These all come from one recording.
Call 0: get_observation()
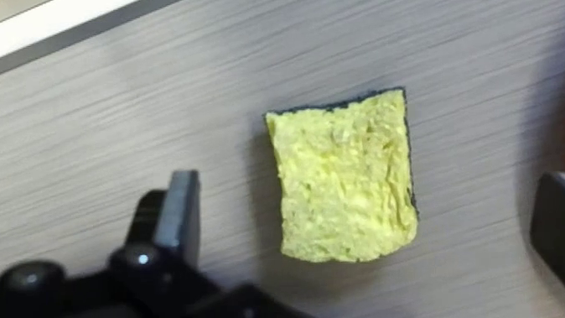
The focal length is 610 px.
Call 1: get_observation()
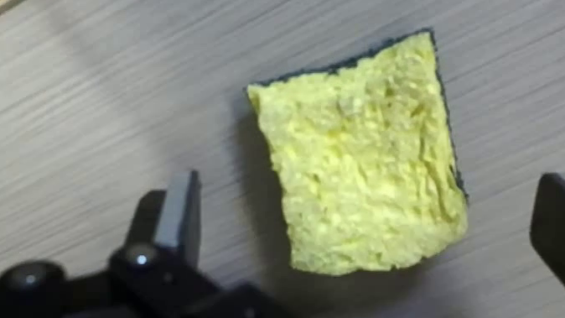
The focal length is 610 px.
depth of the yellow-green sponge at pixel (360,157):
0.176 m
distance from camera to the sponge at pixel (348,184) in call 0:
0.238 m
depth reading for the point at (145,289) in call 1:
0.108 m
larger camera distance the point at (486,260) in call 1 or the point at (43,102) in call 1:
the point at (486,260) in call 1
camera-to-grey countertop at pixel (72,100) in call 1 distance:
0.178 m
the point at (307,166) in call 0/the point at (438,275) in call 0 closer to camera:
the point at (307,166) in call 0
